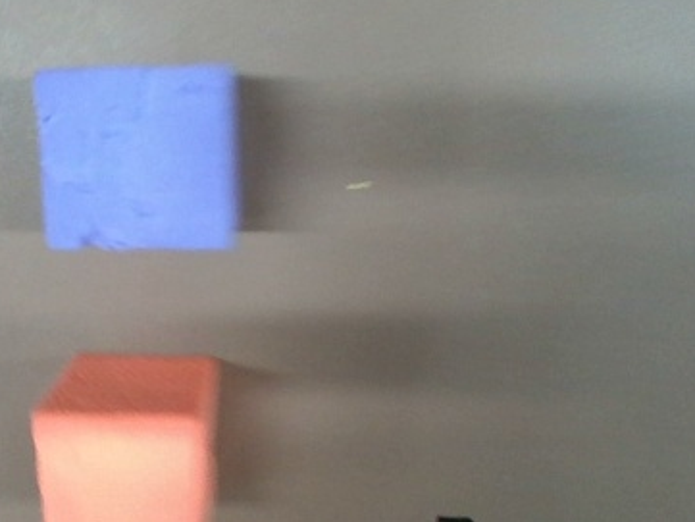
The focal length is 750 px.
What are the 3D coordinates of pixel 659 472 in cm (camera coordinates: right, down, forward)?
(13.7, 9.4, 34.5)

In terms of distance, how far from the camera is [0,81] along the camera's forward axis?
277 millimetres

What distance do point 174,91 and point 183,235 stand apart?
46 mm

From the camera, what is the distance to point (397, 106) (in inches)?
11.68

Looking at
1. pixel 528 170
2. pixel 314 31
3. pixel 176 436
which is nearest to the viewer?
pixel 176 436

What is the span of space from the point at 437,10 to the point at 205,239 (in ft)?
0.421

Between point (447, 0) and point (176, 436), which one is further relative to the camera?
point (447, 0)

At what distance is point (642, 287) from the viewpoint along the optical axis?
324mm

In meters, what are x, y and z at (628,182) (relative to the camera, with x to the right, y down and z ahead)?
(0.111, -0.031, 0.313)

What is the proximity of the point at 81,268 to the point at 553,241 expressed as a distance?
19.4 cm

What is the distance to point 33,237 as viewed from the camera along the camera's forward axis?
293mm

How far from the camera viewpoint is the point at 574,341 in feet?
1.072

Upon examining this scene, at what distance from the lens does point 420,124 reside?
0.299m

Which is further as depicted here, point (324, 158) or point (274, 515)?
point (274, 515)

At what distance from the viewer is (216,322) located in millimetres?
309

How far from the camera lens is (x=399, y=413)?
0.327m

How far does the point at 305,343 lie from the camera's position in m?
0.315

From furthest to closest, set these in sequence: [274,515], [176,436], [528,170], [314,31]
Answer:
[274,515] → [528,170] → [314,31] → [176,436]

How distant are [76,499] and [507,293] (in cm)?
18.9

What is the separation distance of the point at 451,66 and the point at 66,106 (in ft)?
0.483

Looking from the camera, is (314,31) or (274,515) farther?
(274,515)

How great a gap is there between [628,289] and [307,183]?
14.1 centimetres

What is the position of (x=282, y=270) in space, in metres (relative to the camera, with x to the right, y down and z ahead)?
(-0.028, 0.004, 0.307)
